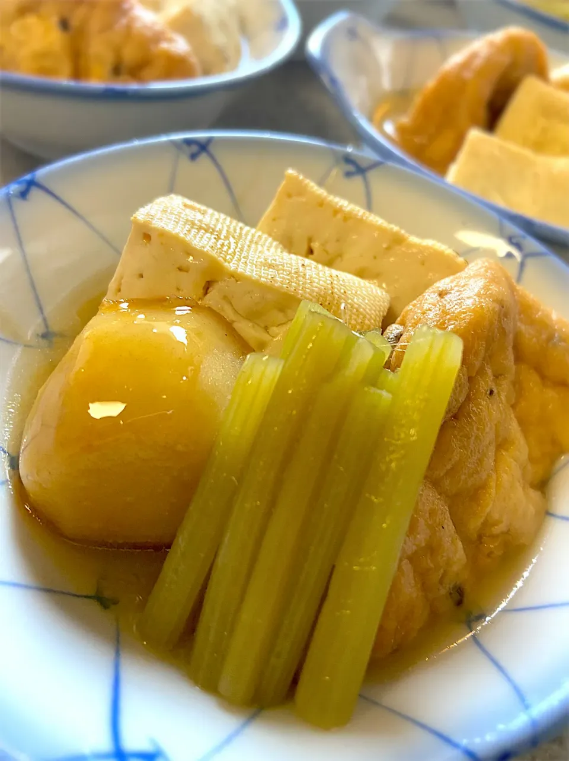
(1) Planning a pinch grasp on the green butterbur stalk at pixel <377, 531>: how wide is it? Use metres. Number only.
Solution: 0.007
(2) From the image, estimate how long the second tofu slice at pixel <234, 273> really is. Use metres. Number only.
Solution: 0.043
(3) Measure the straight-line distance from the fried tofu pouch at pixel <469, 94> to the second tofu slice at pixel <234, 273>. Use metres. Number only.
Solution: 0.118
